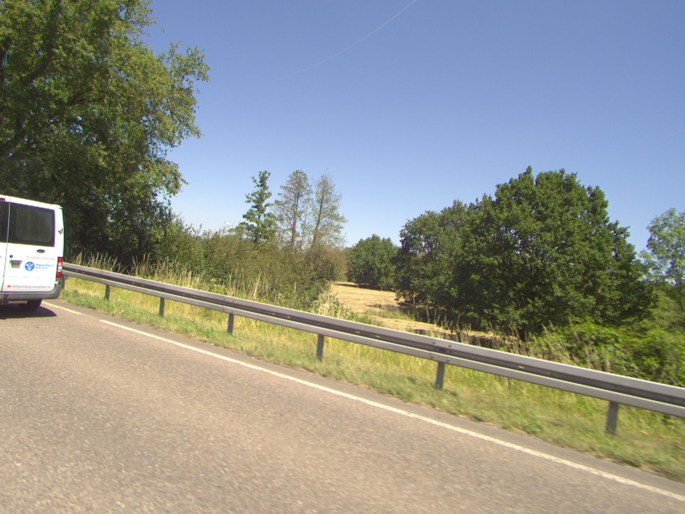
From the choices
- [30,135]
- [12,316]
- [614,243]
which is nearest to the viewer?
[12,316]

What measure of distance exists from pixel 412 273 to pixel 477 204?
77.0 feet

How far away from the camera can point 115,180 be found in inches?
934

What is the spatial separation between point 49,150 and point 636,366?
20766 millimetres

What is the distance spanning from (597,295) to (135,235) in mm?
29235

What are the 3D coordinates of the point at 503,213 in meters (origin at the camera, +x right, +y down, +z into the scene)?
(12.42, -3.24, 33.69)

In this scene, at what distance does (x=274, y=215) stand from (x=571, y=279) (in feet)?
112

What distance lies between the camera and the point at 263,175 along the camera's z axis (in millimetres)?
50884

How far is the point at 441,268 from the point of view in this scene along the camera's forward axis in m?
50.8

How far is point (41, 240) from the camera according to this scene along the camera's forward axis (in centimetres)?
610

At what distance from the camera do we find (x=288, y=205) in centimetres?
5643

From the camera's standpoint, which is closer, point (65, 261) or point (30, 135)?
point (65, 261)

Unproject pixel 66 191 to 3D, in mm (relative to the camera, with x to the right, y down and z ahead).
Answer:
(-11924, -2739, 17654)

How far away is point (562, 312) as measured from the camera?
2794 cm

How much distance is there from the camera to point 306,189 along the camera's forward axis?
194ft

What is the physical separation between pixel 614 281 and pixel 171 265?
2763cm

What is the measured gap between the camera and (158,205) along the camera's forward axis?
72.2ft

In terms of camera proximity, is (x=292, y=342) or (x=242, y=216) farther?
(x=242, y=216)

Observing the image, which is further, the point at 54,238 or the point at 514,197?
the point at 514,197

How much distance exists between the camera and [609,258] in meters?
29.3

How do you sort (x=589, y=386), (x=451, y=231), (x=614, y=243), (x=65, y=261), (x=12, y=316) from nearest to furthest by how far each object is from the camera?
(x=589, y=386) → (x=65, y=261) → (x=12, y=316) → (x=614, y=243) → (x=451, y=231)

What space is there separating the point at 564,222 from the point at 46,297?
96.8 feet

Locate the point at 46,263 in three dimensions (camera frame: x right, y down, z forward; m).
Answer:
(-4.57, 0.09, 6.26)
